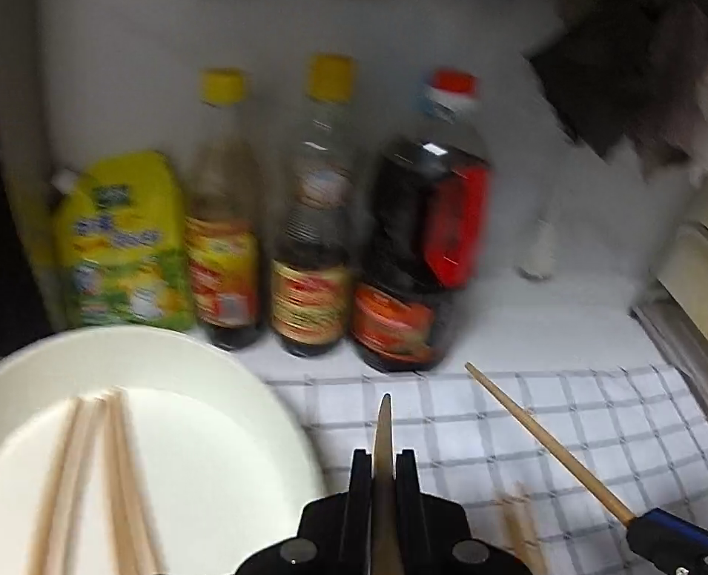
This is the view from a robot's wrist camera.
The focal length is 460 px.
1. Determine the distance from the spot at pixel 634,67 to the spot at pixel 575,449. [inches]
approx 12.5 inches
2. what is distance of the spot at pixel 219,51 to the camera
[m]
About 0.319 meters.
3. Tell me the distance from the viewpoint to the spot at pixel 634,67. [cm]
Looks like 24.9 centimeters.
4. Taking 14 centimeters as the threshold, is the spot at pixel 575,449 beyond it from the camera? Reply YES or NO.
YES
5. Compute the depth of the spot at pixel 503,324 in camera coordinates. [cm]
Somewhere near 48.4 centimeters.
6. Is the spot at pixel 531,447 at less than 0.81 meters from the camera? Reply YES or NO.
YES
